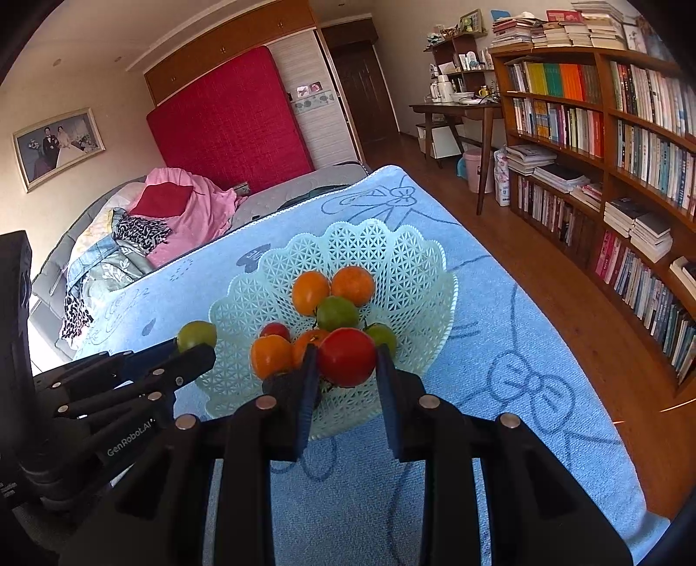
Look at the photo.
Give me the depth of the red tomato at (347, 357). I need it in m.
About 0.11m.

Give me the depth of the spot at pixel (285, 130). I need it in m.
About 2.57m.

Give me the depth of the spot at pixel (153, 229). I need it in m.
About 1.20m.

Give me the depth of the spot at pixel (170, 141). I need it in m.
About 2.48m.

